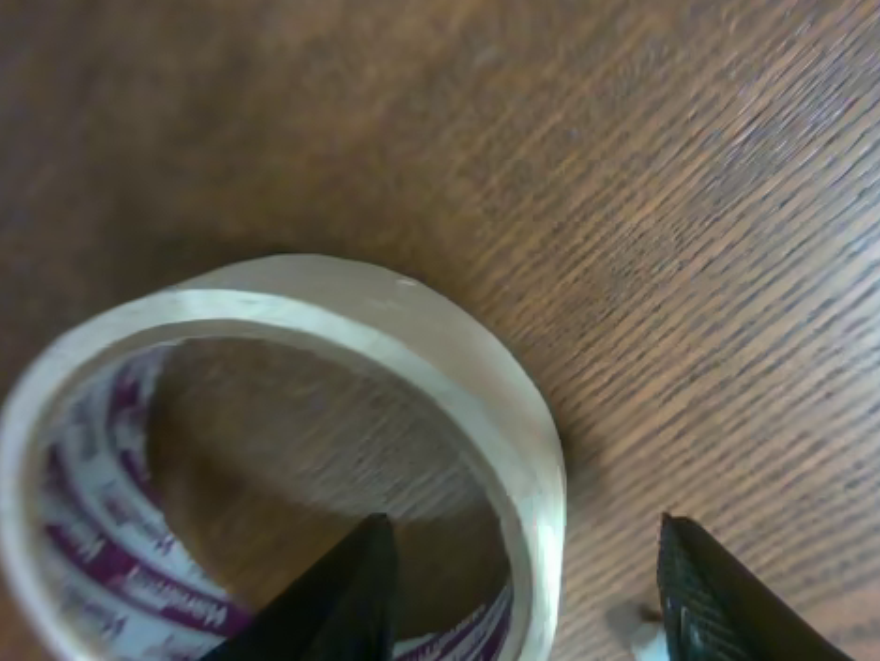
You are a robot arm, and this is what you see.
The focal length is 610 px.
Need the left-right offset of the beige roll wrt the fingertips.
Left: 7.5 cm.
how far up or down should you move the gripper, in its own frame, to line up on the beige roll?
Down: 1.9 cm.
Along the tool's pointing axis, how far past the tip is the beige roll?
About 0.6 cm.
